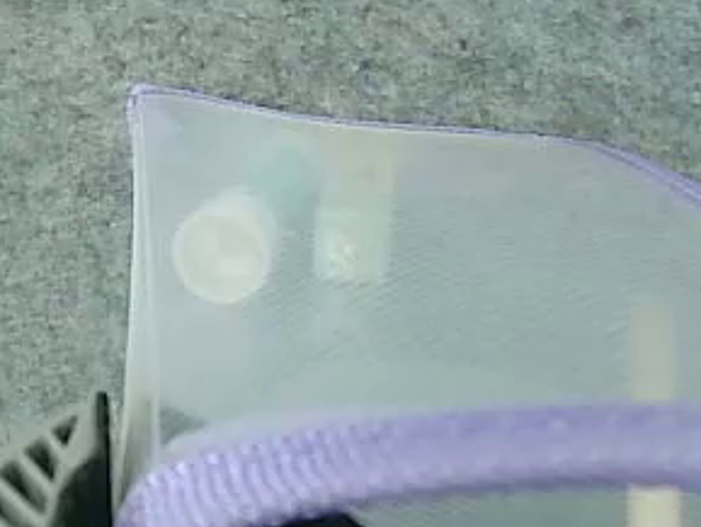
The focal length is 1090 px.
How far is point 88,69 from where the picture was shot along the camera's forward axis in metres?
0.300

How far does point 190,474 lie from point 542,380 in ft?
0.587

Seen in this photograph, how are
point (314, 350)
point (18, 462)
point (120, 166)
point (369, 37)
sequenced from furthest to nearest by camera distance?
point (369, 37) > point (120, 166) > point (314, 350) > point (18, 462)

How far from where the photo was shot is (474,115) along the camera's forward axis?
318mm

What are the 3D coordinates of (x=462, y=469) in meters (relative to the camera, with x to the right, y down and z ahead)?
(0.010, 0.018, 0.100)

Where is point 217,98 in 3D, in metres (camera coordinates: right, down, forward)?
(-0.037, -0.046, 0.305)

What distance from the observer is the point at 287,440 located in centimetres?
10.1

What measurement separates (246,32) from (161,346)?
10.3 cm

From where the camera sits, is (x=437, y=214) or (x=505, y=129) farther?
(x=505, y=129)

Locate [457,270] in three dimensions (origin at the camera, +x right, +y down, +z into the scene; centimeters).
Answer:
(2.6, 0.2, 27.8)

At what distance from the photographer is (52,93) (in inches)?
11.63

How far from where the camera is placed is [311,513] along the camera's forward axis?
0.100m

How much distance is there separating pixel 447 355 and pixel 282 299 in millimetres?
42

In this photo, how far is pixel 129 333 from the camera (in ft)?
0.877

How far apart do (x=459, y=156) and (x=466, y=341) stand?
56 millimetres

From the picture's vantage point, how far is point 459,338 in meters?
0.271

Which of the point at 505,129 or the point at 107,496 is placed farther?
the point at 505,129

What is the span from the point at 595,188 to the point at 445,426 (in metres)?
0.209

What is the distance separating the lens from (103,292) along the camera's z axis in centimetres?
27.8

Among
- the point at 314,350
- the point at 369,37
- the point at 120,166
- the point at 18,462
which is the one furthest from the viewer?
the point at 369,37

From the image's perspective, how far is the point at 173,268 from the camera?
0.886 feet

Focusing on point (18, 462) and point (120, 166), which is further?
point (120, 166)

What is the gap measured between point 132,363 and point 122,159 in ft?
0.202
